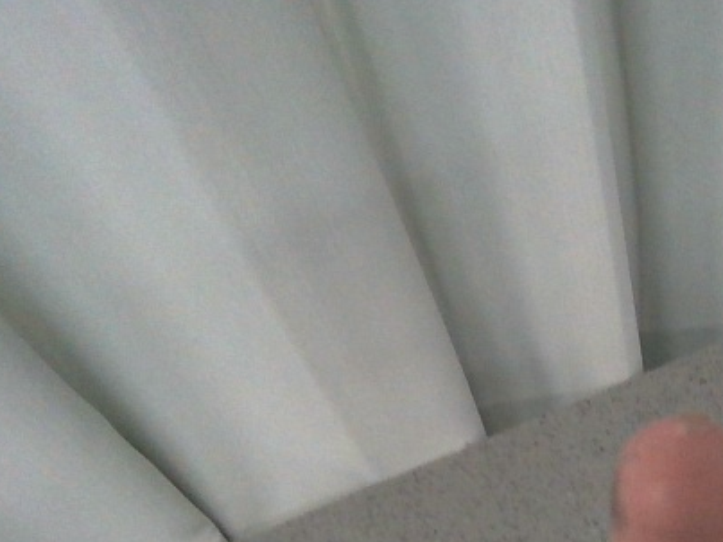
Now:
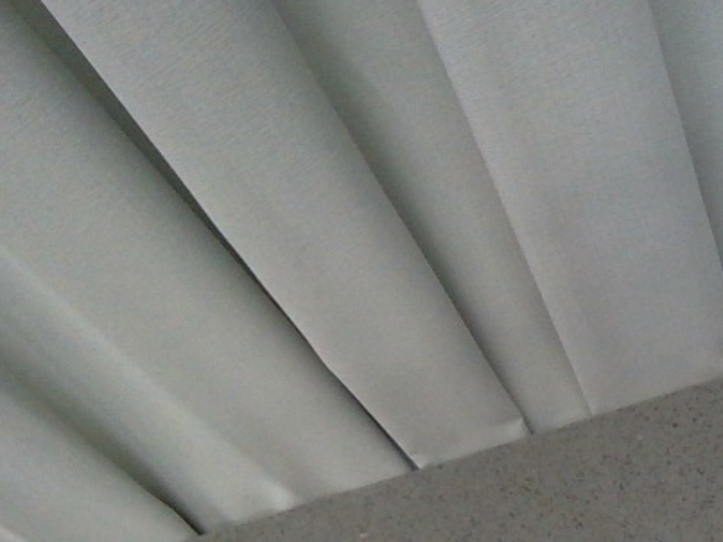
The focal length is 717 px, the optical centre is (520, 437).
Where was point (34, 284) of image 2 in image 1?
out of view
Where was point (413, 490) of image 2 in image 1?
out of view
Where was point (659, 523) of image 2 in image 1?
out of view
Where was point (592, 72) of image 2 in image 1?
out of view
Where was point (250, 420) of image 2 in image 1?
out of view
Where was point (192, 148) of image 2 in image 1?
out of view
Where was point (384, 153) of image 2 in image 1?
out of view
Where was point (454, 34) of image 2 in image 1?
out of view
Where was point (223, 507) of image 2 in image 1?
out of view
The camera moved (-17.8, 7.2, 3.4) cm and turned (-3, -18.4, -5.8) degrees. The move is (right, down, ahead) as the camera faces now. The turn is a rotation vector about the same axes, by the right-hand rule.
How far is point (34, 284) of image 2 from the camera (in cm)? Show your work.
Same point in image 1: out of view, so can't triangulate
Depth ≈ 36.3 cm
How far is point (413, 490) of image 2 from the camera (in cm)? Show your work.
Same point in image 1: out of view, so can't triangulate
Depth ≈ 46.9 cm
